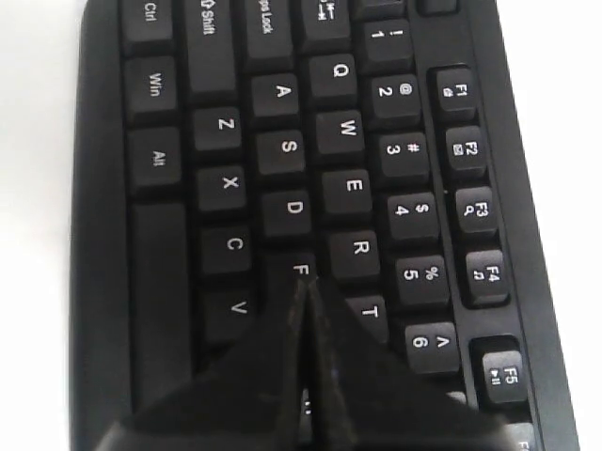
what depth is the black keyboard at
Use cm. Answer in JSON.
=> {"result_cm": 14.1}
